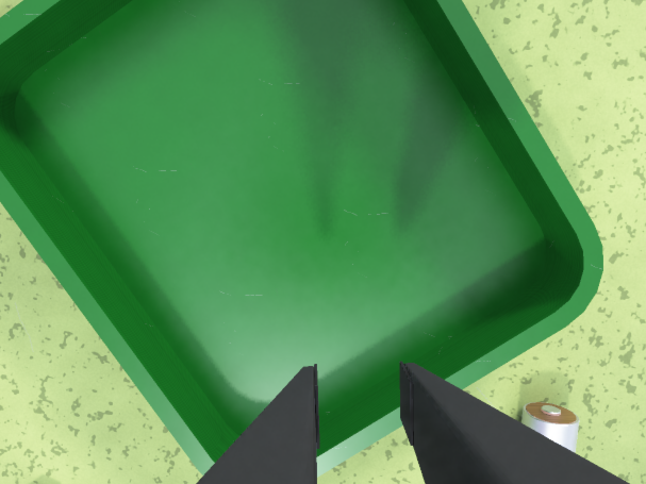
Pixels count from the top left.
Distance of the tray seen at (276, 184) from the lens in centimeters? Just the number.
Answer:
17.8
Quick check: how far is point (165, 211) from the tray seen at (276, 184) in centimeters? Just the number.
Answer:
4.0
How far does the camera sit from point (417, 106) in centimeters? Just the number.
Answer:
17.5
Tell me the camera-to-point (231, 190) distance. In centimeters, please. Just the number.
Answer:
17.8
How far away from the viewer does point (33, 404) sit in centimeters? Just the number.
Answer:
19.0
